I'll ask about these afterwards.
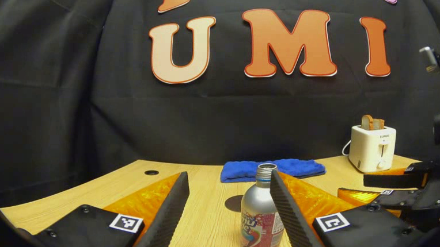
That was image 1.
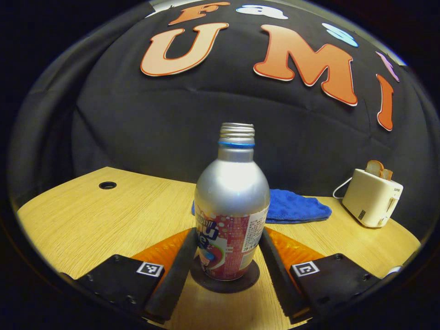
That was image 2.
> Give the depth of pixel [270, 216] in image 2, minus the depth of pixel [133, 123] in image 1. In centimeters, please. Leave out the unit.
-50.9
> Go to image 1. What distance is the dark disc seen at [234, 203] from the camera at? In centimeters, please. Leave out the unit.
43.5
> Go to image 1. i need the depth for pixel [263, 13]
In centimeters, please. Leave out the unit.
60.9
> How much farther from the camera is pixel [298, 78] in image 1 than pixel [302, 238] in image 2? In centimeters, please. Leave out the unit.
41.6
